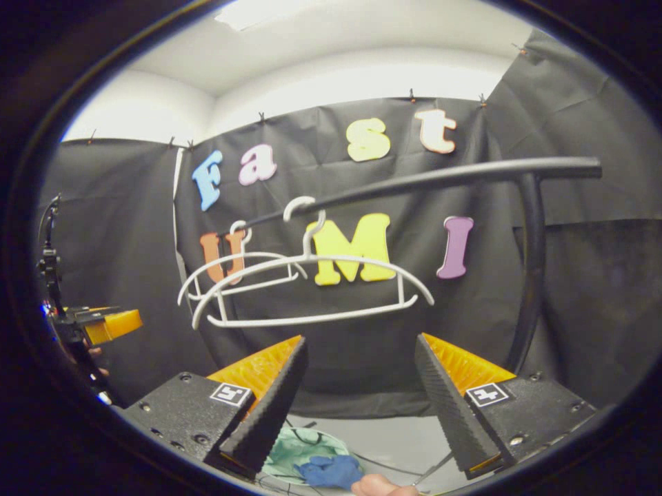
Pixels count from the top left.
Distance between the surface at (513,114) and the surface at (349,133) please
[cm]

76.9 cm

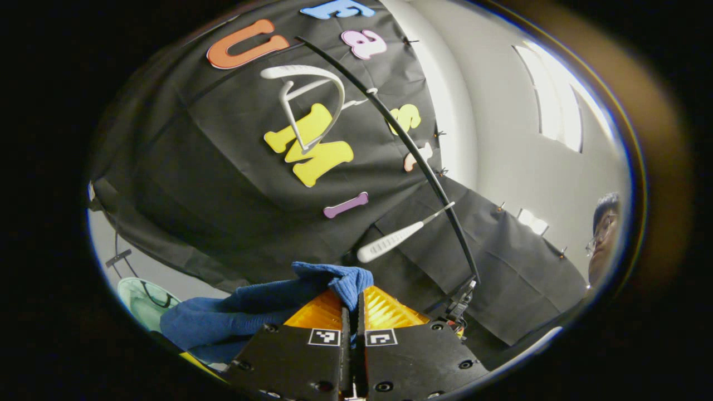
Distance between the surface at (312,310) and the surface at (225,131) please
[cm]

65.5 cm

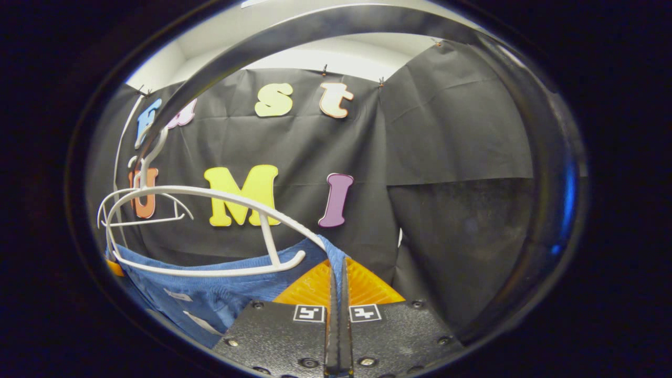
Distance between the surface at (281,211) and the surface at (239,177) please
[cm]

25.0 cm

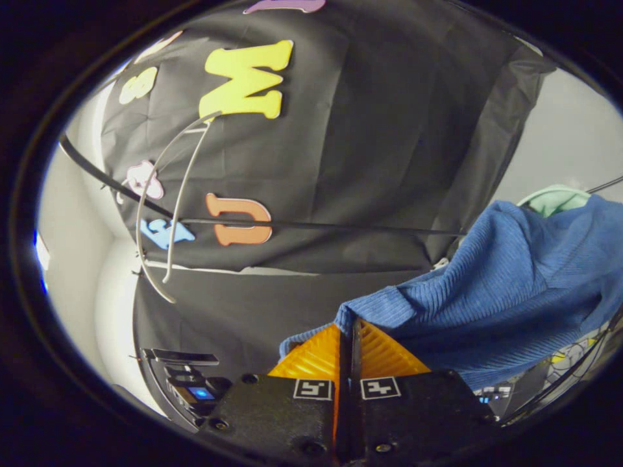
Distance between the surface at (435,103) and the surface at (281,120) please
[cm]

52.8 cm

